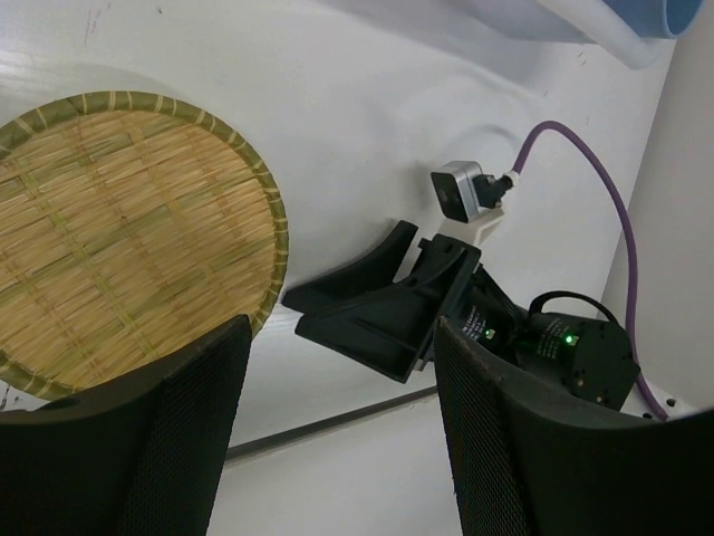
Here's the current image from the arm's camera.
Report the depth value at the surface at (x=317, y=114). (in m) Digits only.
0.310
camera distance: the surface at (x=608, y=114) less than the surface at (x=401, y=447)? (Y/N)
N
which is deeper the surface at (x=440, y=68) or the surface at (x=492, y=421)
surface at (x=440, y=68)
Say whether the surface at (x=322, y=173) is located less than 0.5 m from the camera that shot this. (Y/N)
Y
